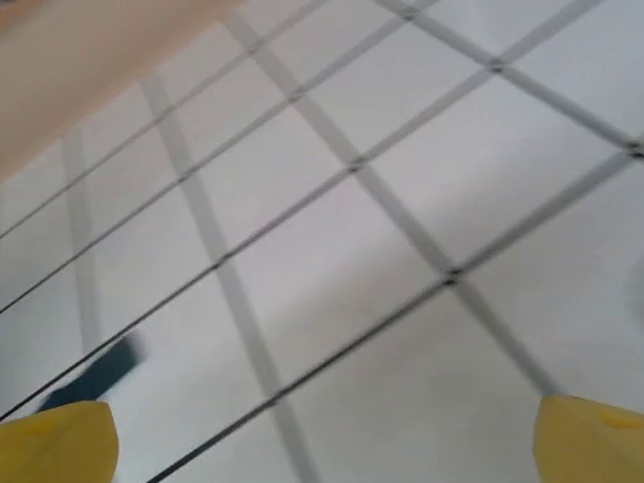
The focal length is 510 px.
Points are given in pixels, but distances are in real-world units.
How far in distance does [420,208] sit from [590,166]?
0.080 metres

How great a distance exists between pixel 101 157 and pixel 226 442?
1.026 ft

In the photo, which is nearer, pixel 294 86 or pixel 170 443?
pixel 170 443

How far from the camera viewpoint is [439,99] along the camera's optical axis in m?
0.303

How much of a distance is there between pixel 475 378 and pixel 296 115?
0.224 metres

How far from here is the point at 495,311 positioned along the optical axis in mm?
217

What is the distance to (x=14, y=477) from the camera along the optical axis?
65 mm

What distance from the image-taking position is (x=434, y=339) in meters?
0.221

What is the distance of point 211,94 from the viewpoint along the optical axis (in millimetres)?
426

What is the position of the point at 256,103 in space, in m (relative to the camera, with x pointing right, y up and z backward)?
(-0.050, 0.105, -0.388)

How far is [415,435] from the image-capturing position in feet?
0.663

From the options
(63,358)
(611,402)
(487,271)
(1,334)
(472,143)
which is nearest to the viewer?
(611,402)

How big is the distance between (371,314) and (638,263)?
112mm

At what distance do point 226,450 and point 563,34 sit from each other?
287 mm

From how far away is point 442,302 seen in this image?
9.04 inches

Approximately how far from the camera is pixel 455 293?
229 mm

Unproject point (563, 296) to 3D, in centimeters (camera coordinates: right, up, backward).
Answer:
(9.8, -2.2, -20.8)

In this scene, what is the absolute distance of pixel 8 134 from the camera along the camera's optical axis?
0.527 metres

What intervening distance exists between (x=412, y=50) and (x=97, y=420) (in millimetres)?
316

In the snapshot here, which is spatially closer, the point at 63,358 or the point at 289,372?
the point at 289,372

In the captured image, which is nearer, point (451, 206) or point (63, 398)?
point (451, 206)

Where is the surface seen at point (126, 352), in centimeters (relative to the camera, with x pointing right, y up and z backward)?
(-11.6, -6.6, -29.8)

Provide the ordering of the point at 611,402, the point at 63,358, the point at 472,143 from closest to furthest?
the point at 611,402, the point at 472,143, the point at 63,358
